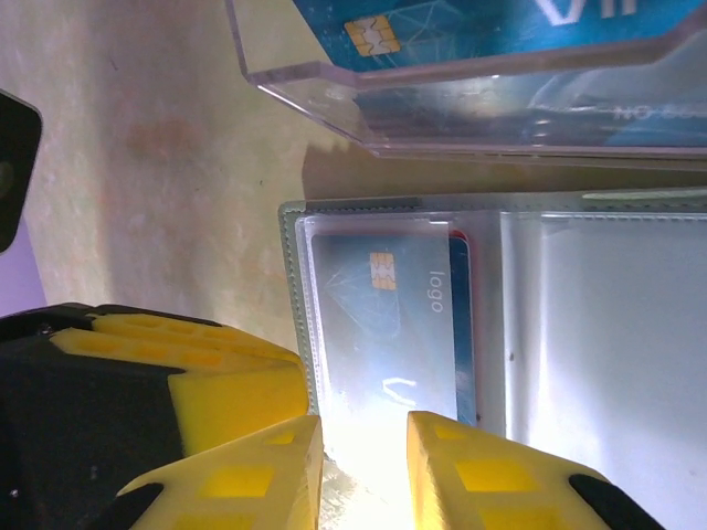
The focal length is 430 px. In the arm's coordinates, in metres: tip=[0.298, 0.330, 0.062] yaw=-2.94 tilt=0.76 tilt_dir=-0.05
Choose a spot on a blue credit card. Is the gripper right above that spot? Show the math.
Blue credit card: pixel (393, 293)
Going straight down, the gripper lands at: (450, 373)
Gap right in the picture ≈ -0.018 m
Gap up in the picture ≈ 0.020 m
Picture right, in the arm's axes = (cos(yaw), sin(yaw)) = (cos(-2.94), sin(-2.94)) = (-0.980, -0.200)
Picture up, in the arm's axes = (-sin(yaw), cos(yaw)) = (0.200, -0.980)
Move = gap right * picture right + gap up * picture up = -0.018 * (-0.980, -0.200) + 0.020 * (0.200, -0.980) = (0.022, -0.016) m
Goal = tip + move = (0.298, 0.330) + (0.022, -0.016) = (0.320, 0.314) m
Distance to move = sqrt(0.022^2 + (-0.016)^2) = 0.027 m
Lined up (within 0.02 m)? 0.027 >= 0.02, so no
